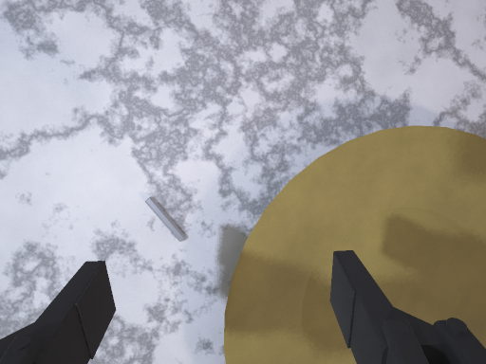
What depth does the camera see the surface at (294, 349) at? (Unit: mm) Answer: 228 mm.
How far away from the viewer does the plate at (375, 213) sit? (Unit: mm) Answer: 235 mm.
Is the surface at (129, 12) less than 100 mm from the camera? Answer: No.
